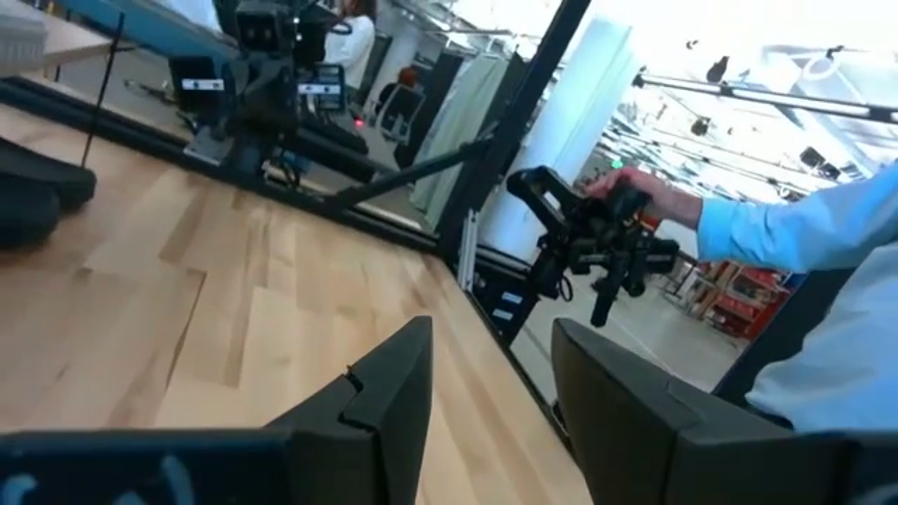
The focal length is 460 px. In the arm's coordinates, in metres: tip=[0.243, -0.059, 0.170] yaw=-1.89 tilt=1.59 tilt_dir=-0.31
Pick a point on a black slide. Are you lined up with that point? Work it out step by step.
Black slide: at (30, 201)
Going straight down, the gripper lands: below the picture
Offset right in the picture ≈ -0.290 m
Offset up in the picture ≈ 0.239 m
Picture right, in the arm's axes = (cos(yaw), sin(yaw)) = (cos(-1.89), sin(-1.89)) = (-0.314, -0.949)
Picture up, in the arm's axes = (-sin(yaw), cos(yaw)) = (0.949, -0.314)
Move = offset right × picture right + offset up × picture up = -0.290 × (-0.314, -0.949) + 0.239 × (0.949, -0.314) = (0.318, 0.200) m
Goal = tip + move = (0.243, -0.059) + (0.318, 0.200) = (0.561, 0.141) m
Distance to move = √(0.318² + 0.200²) = 0.376 m
Lined up (within 0.02 m)? 0.376 ≥ 0.02, so no
